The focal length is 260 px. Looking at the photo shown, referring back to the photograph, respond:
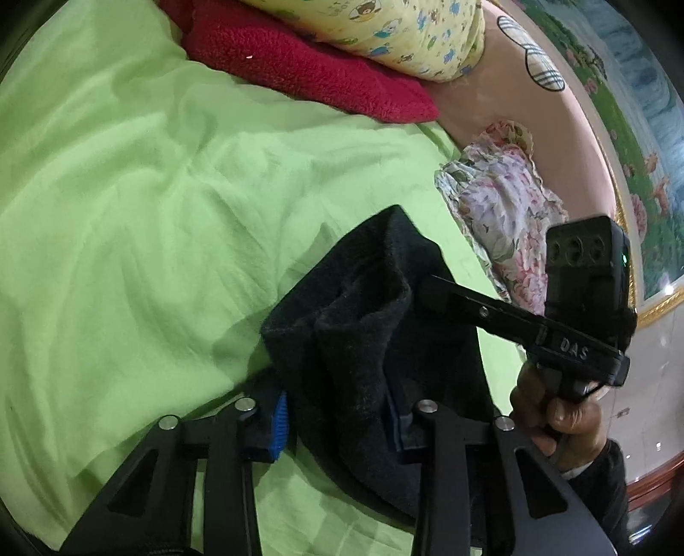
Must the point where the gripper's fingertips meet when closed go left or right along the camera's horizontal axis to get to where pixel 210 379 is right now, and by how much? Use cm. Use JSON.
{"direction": "left", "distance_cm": 4.9}

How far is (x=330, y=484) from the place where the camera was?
10.8cm

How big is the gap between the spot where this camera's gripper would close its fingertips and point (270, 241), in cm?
6.8

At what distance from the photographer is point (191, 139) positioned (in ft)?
0.379

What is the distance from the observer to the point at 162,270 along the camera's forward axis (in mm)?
91

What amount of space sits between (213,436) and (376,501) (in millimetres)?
96

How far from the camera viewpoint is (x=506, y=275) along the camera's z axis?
461mm

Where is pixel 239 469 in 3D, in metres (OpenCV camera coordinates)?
(-0.024, 0.046, 0.052)

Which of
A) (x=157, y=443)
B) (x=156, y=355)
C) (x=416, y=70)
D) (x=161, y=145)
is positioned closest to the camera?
(x=157, y=443)

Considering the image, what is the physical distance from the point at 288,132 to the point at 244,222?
0.097m

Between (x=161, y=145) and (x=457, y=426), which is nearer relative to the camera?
(x=457, y=426)

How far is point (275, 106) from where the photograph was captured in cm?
17.3

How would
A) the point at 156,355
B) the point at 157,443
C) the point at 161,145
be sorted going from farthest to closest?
the point at 161,145 → the point at 156,355 → the point at 157,443

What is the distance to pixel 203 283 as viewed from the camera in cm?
10.1

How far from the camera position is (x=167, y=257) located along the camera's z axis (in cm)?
9.3

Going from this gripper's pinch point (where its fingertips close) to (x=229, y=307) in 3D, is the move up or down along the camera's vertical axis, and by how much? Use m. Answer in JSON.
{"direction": "up", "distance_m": 0.026}

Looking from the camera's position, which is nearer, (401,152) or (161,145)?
(161,145)

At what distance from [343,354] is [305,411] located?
0.098 feet

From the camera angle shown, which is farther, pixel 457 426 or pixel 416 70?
pixel 416 70

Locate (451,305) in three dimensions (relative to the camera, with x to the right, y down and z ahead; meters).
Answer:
(0.064, 0.010, 0.138)

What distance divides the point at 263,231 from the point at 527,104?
0.627 metres

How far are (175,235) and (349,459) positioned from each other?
121mm

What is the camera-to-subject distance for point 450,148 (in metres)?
0.469

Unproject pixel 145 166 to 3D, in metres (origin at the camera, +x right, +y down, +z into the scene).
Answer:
(-0.092, -0.058, 0.093)

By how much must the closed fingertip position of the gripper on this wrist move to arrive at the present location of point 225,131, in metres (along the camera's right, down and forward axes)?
(-0.069, -0.131, 0.002)

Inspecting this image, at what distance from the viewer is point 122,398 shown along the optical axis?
65mm
